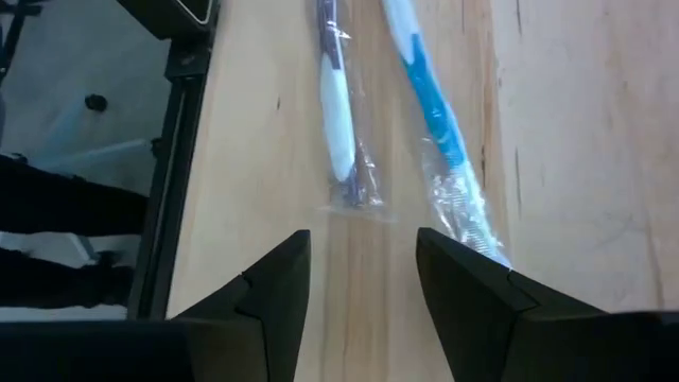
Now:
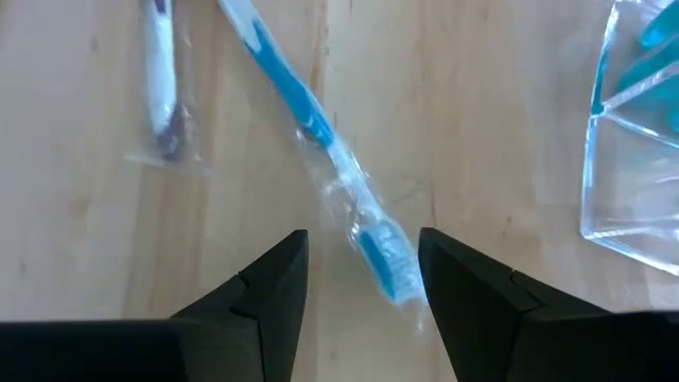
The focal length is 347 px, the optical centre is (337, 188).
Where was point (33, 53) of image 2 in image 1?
[235, 119]
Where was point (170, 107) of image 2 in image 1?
[350, 155]
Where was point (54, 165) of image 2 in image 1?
[257, 214]
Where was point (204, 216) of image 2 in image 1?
[389, 261]
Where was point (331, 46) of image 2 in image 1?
[503, 77]
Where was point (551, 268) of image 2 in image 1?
out of view
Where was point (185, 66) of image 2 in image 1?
[358, 115]
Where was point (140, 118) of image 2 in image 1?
[323, 168]
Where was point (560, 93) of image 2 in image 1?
out of view
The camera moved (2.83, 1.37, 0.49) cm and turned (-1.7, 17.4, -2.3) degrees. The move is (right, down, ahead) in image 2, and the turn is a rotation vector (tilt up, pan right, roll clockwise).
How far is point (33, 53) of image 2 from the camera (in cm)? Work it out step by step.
Same point in image 1: (235, 119)
Lens distortion: small
Corrected for the turn = (235, 119) rotated by (1.7, -17.4, 2.3) degrees = (107, 90)
Parallax in x = 107 - 33 = 74 px
Pixels from centre = 107 - 337 = -230 px
Depth = (focal length * move right - pixels from centre * move ahead) / parallax = (347 * 2.83 - (-230) * 0.49) / 74 = (982.01 - (-112.7)) / 74 = 1094.71 / 74 = 14.8 cm
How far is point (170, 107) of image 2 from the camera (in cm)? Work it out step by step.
Same point in image 1: (350, 155)
Lens distortion: small
Corrected for the turn = (350, 155) rotated by (1.7, -17.4, 2.3) degrees = (244, 142)
Parallax in x = 244 - 170 = 74 px
Pixels from centre = 244 - 337 = -93 px
Depth = (focal length * move right - pixels from centre * move ahead) / parallax = (347 * 2.83 - (-93) * 0.49) / 74 = (982.01 - (-45.57)) / 74 = 1027.58 / 74 = 13.9 cm
